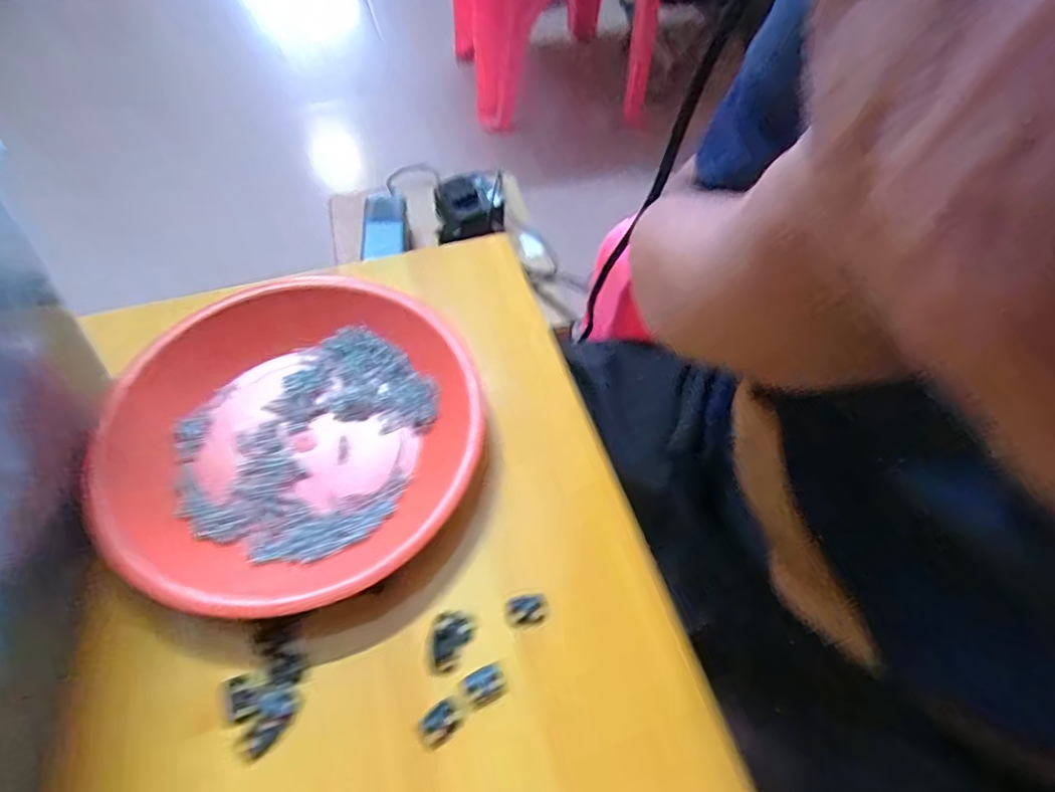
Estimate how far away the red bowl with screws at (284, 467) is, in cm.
31.6
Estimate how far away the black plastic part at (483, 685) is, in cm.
26.5
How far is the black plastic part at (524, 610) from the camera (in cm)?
28.3
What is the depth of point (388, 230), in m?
0.738
